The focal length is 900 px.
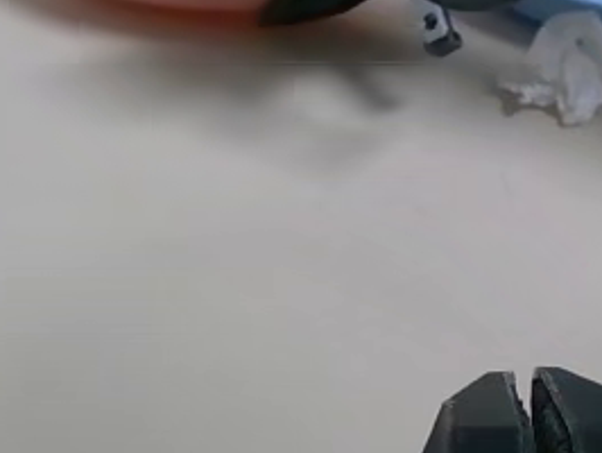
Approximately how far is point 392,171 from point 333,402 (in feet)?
0.368

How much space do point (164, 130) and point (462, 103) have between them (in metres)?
0.114

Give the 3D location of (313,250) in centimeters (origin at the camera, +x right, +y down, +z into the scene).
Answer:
(0.4, 0.8, 27.7)

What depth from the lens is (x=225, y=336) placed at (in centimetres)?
24.5

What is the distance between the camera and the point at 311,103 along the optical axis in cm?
34.9

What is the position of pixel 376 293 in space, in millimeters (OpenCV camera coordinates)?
(22, 20, 261)

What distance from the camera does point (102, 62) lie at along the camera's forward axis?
0.367m

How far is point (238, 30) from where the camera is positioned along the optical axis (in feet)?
1.285

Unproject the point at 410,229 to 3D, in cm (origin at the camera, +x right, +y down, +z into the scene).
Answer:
(3.5, 0.1, 28.7)

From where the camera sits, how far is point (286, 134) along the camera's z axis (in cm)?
33.1

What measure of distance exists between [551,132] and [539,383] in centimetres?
27.1

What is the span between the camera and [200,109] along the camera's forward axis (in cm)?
34.2

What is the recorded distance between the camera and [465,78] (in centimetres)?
36.8

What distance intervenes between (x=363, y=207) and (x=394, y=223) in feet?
0.042

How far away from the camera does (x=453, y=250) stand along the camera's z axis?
0.914ft

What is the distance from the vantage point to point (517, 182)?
311mm
